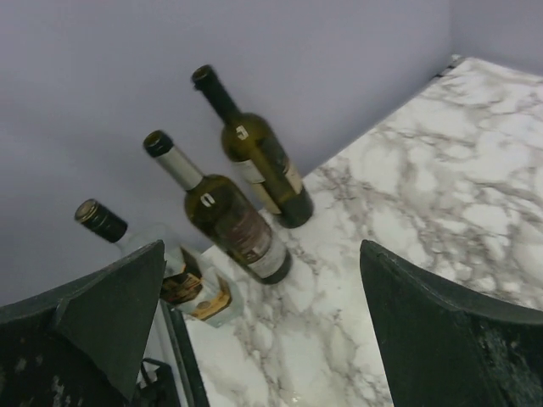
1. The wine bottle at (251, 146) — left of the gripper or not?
Yes.
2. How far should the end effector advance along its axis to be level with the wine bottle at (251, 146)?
The wine bottle at (251, 146) is 0.257 meters ahead.
